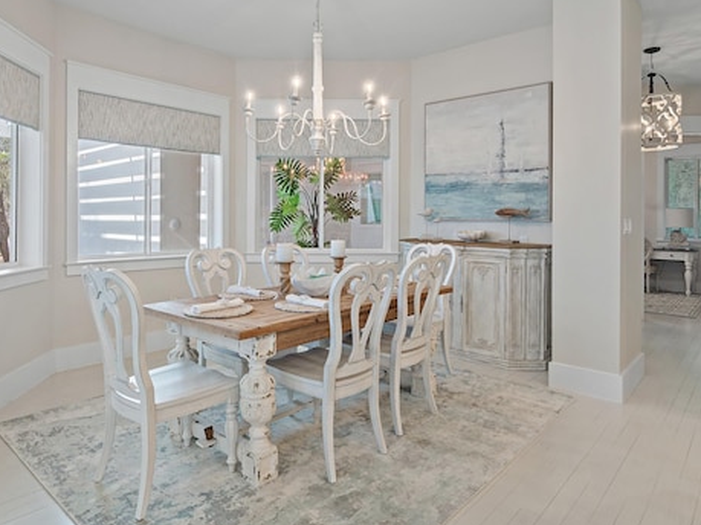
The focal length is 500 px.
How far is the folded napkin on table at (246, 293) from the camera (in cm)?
308.5
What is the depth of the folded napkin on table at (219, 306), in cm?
257.6
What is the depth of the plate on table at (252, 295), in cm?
301.2
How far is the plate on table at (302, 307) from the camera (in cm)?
263.9
